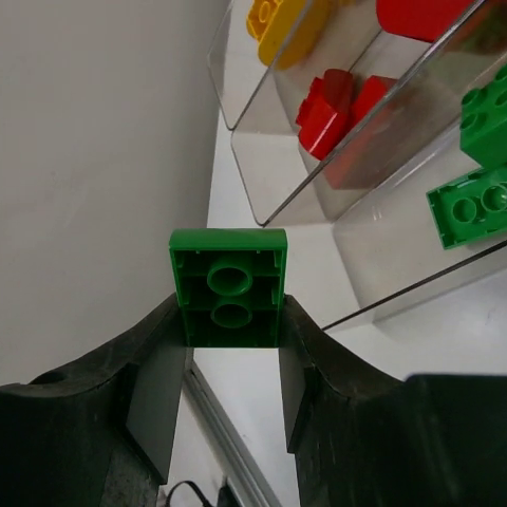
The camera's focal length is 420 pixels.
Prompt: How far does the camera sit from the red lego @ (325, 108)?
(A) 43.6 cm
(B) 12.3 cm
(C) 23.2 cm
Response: C

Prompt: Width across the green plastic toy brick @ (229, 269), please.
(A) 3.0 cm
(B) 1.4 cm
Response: A

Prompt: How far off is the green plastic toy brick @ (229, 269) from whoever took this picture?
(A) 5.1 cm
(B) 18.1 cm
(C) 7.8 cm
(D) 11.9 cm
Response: D

